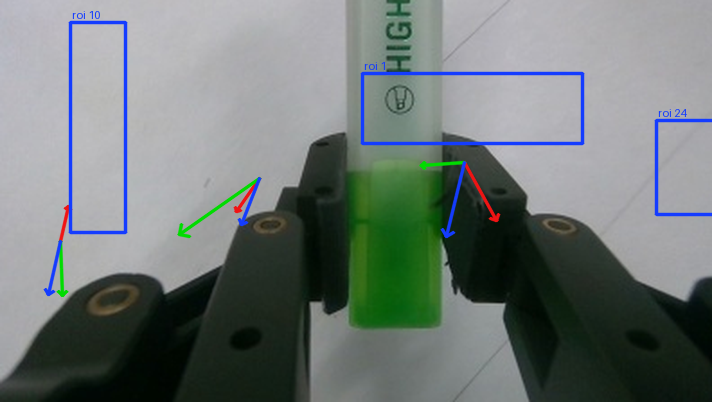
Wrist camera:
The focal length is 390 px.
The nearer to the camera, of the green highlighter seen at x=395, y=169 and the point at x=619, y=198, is the green highlighter seen at x=395, y=169.
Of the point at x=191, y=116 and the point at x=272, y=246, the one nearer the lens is the point at x=272, y=246.
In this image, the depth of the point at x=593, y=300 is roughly 2 inches.
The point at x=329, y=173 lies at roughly 4 inches from the camera.
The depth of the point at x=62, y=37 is 7 inches.
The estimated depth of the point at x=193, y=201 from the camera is 6 inches.
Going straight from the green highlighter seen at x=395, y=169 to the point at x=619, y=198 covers 4 inches.
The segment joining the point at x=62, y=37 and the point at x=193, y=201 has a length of 4 inches.
